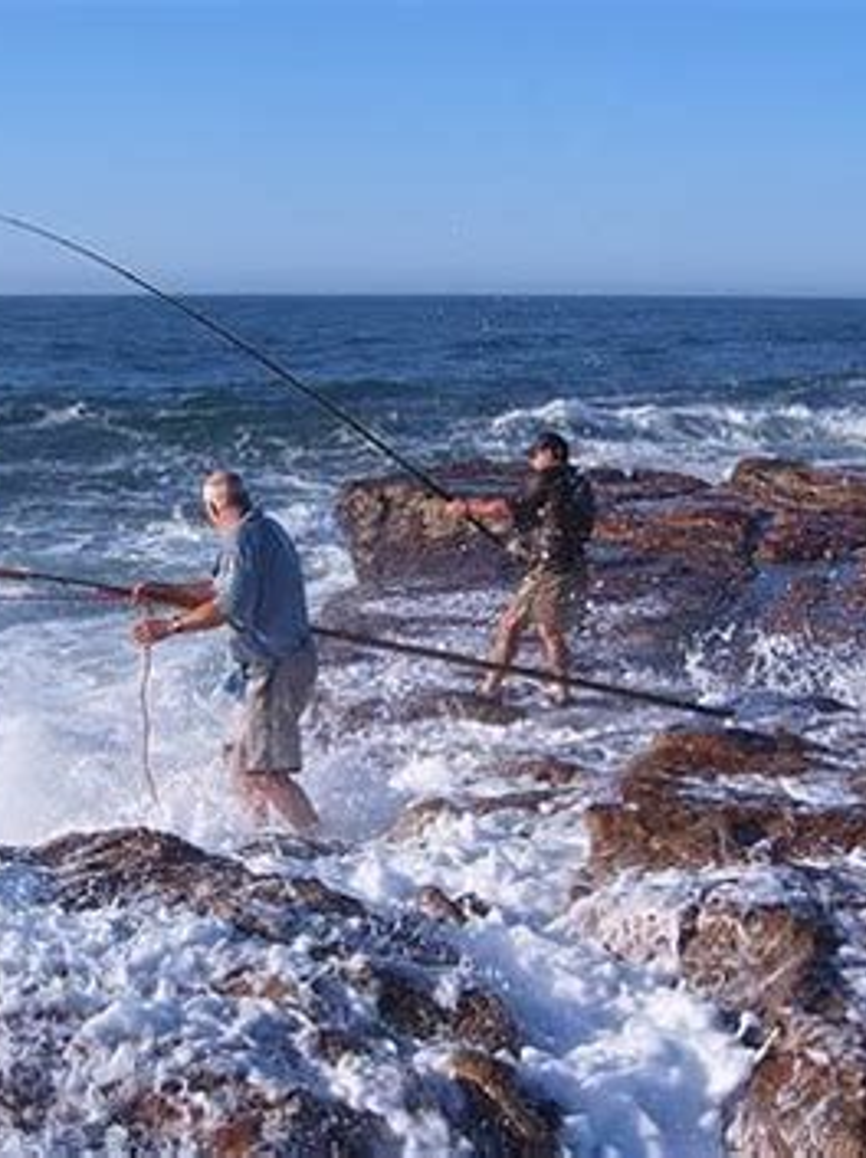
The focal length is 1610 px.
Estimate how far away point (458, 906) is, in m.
5.777
